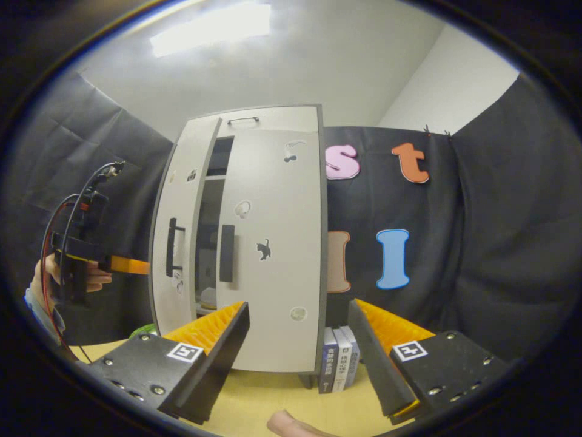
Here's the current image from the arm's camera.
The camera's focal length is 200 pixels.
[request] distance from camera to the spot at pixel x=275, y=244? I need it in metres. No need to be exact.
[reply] 0.47 metres
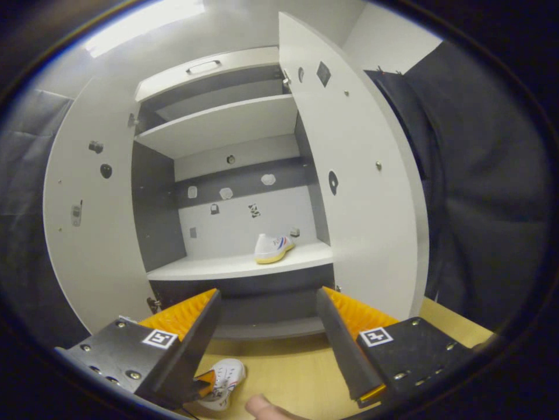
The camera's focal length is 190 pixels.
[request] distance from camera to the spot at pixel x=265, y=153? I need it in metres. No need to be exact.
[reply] 0.66 metres
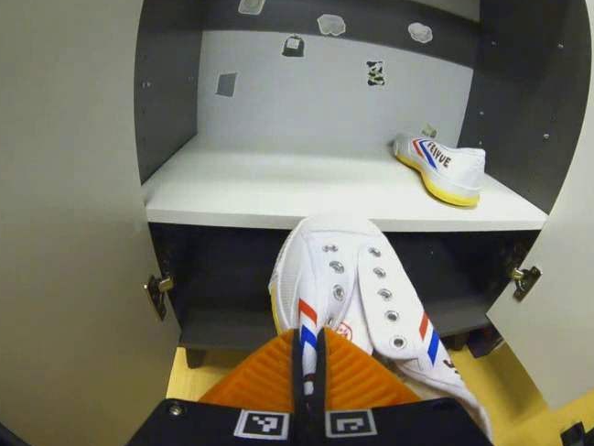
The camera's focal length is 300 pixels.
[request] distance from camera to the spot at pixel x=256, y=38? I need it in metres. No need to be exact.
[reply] 0.36 metres
